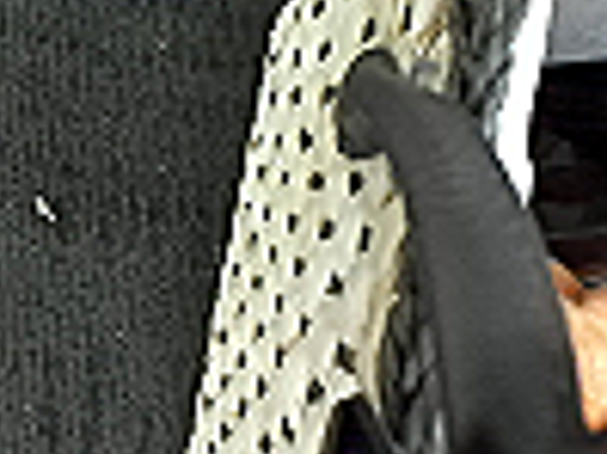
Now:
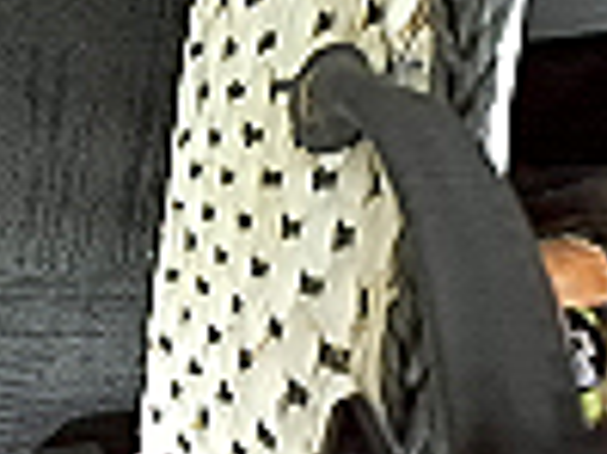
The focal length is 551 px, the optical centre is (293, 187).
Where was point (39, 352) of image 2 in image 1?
out of view
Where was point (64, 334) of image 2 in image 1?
out of view
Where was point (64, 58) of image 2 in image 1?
[96, 359]
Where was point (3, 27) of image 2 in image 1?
out of view
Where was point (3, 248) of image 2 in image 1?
out of view
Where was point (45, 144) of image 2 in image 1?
out of view
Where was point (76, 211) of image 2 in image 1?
out of view
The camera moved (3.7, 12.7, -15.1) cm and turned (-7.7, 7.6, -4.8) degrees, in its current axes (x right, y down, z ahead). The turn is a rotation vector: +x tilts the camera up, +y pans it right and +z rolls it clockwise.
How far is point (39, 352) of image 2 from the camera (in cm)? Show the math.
Match in image 1: out of view, so can't triangulate
Depth ≈ 42.4 cm
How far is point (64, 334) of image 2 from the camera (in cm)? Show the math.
Match in image 1: out of view, so can't triangulate
Depth ≈ 43.1 cm
